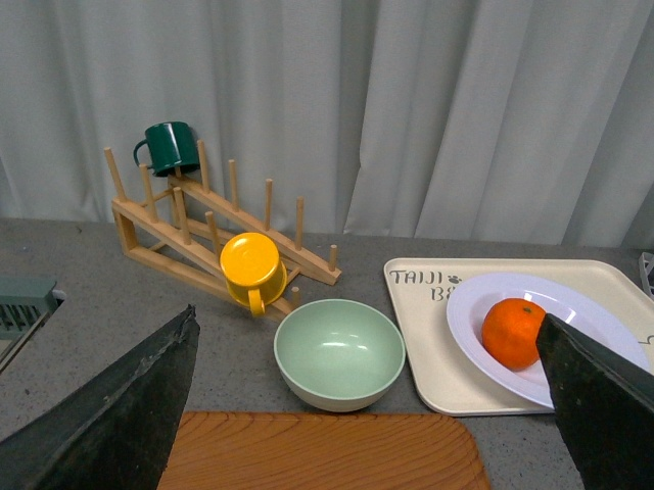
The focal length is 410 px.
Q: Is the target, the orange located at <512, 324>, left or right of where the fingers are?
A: Should be right.
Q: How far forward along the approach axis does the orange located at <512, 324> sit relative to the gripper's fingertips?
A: Roughly 10.6 inches.
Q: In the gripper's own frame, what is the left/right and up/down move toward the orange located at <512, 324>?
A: Move the gripper 7.7 inches right and 9.0 inches down.
